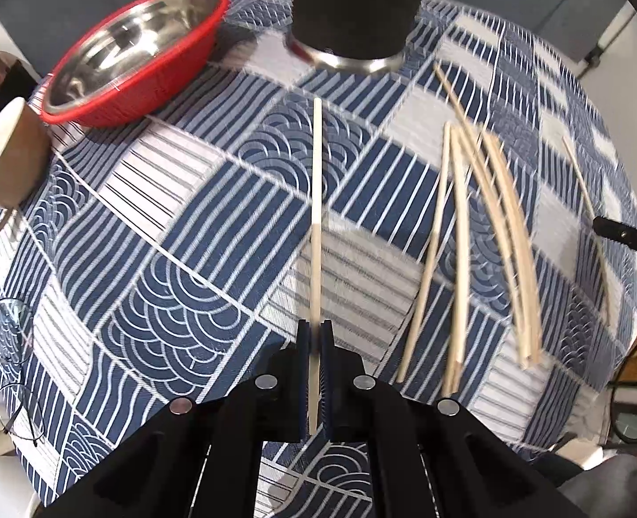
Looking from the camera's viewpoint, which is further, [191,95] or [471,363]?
[191,95]

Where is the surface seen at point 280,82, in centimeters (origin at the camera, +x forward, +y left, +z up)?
(19.5, 3.1, 14.9)

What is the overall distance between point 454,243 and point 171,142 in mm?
224

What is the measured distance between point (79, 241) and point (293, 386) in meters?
0.196

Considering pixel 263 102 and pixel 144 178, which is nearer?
pixel 144 178

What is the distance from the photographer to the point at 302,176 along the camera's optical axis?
0.177 m

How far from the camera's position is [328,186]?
17.6 cm

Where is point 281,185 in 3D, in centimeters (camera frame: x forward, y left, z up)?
(17.4, 2.4, 4.8)

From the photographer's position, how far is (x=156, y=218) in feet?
0.526

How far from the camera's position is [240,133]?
181mm

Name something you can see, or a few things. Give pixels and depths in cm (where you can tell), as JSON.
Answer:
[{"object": "single chopstick", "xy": [316, 203], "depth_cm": 17.2}, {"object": "black holder", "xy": [354, 17]}, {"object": "patterned tabletop", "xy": [171, 292], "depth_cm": 15.0}, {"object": "mug", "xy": [2, 158]}, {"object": "red colander", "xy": [135, 56]}]

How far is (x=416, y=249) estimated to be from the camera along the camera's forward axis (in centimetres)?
17.3

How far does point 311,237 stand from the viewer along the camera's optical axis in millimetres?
166

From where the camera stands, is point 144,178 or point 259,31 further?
point 259,31

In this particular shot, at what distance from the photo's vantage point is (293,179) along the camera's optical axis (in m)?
0.176

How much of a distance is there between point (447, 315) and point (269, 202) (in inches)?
5.43

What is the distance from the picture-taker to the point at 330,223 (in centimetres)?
17.1

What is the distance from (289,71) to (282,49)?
0.130ft
